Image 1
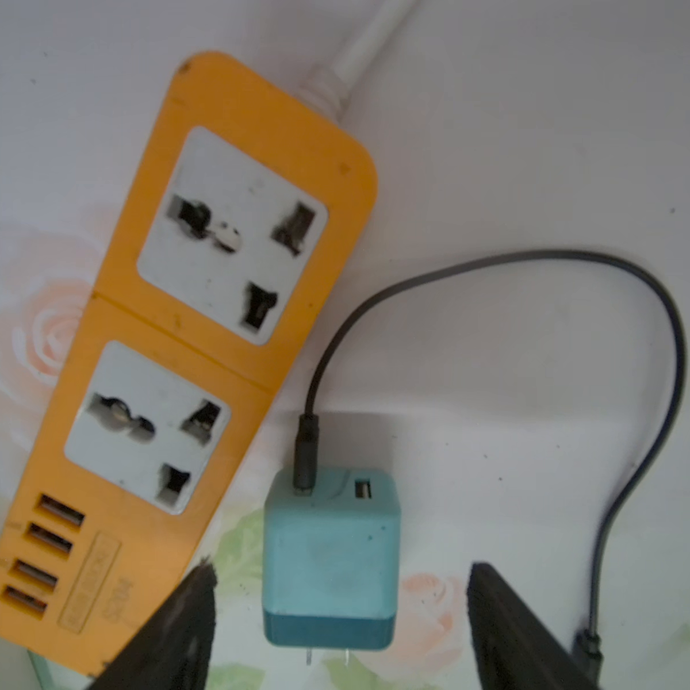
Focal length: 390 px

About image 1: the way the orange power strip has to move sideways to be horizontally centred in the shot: right.
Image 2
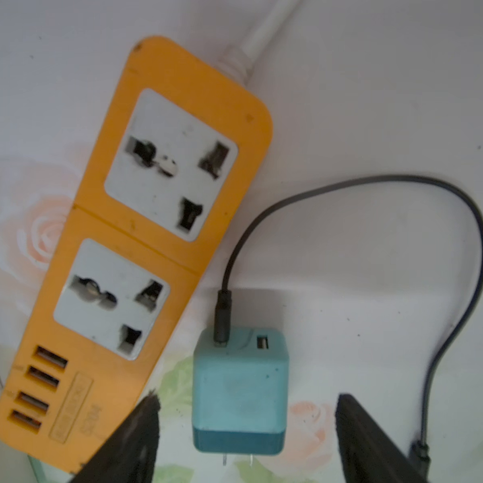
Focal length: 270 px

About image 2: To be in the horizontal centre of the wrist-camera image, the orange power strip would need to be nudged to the right.
